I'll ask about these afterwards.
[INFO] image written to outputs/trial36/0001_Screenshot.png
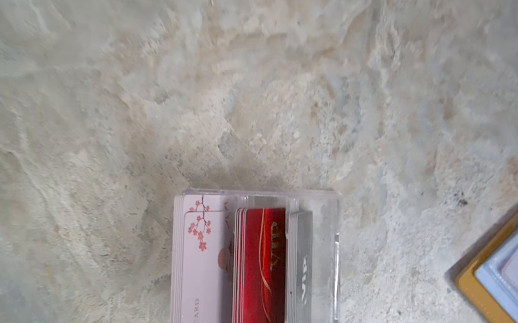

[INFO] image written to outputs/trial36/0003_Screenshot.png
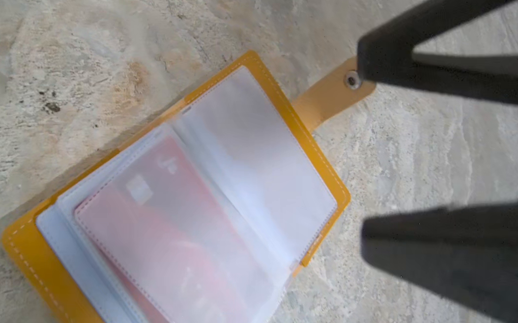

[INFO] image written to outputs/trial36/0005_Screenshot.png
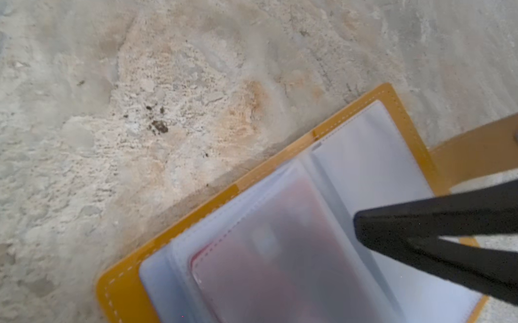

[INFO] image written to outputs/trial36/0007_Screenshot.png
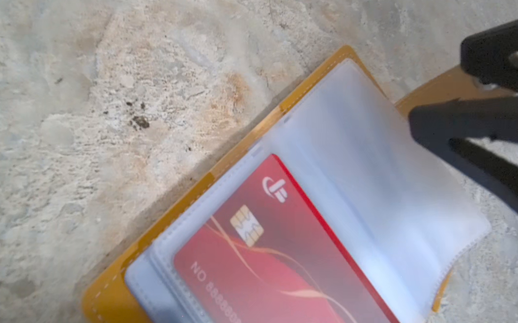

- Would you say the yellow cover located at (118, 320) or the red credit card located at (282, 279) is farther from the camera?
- The red credit card.
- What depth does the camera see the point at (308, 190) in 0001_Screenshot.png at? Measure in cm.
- Roughly 26.6 cm.
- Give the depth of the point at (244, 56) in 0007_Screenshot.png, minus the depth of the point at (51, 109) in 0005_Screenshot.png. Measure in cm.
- 5.3 cm.
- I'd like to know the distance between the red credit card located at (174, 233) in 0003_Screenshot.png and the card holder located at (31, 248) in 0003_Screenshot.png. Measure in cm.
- Roughly 5.7 cm.
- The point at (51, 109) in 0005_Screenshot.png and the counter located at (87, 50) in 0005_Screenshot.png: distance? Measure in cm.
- Roughly 2.4 cm.
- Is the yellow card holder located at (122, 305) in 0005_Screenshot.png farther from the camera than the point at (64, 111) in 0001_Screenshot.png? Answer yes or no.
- No.
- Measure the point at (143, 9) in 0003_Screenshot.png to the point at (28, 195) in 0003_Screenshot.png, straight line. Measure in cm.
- Roughly 10.9 cm.
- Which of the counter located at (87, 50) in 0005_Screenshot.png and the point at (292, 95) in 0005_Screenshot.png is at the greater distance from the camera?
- The point at (292, 95) in 0005_Screenshot.png.
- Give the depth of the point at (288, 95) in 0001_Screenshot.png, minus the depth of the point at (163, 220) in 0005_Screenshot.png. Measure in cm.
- 16.8 cm.
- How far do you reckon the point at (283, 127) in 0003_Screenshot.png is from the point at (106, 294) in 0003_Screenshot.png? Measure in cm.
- Roughly 12.8 cm.
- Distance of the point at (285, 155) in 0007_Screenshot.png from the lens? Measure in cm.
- Roughly 13.4 cm.
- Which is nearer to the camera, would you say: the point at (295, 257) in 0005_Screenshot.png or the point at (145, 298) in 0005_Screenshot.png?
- The point at (145, 298) in 0005_Screenshot.png.
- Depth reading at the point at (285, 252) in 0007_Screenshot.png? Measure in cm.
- Roughly 11.8 cm.
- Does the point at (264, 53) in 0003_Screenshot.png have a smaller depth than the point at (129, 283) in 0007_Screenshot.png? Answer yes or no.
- No.
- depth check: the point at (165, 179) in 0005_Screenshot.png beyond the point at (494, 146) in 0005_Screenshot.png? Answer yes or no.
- No.
